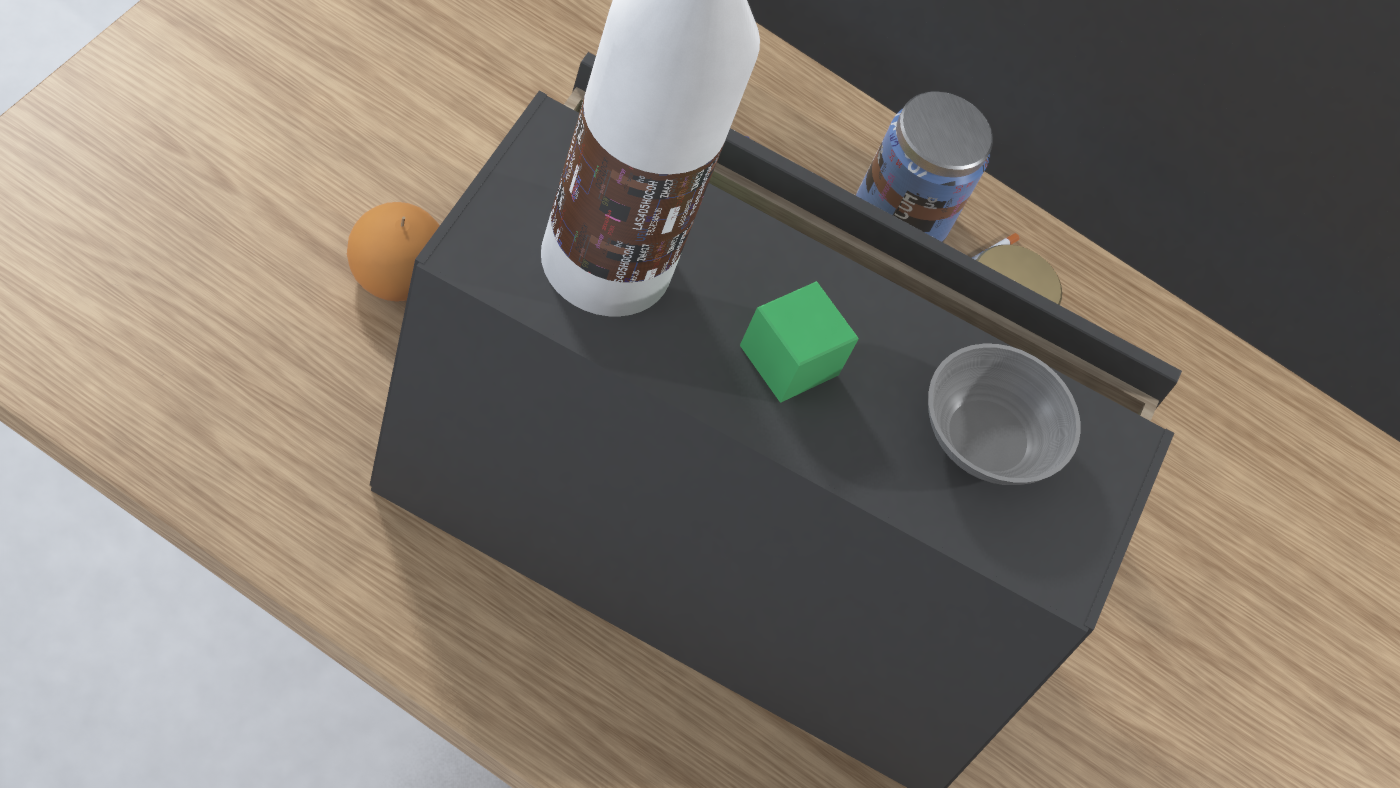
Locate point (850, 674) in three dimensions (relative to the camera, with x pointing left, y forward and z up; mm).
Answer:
(-107, 1481, -199)

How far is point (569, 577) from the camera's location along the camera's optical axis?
155.7 centimetres

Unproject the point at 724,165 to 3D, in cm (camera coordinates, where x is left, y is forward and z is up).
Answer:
(-1.7, 148.3, 16.2)

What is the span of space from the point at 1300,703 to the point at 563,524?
63.2 centimetres

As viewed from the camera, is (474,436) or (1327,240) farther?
(1327,240)

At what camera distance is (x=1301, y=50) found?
5.793ft

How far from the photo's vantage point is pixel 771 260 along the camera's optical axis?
55.35 inches

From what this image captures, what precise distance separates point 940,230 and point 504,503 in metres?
0.502

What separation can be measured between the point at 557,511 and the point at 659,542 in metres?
0.082

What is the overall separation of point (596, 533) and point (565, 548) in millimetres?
46

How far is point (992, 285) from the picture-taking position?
4.765ft

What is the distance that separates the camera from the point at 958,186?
5.720 ft

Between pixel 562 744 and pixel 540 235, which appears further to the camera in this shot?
pixel 562 744

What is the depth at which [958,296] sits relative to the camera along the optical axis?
147.2 centimetres

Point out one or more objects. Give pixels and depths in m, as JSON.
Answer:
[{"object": "jar", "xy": [929, 162], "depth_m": 1.724}, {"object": "block", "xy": [798, 341], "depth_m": 1.317}]

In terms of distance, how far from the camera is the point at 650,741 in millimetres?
1541

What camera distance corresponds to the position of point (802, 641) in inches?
58.12
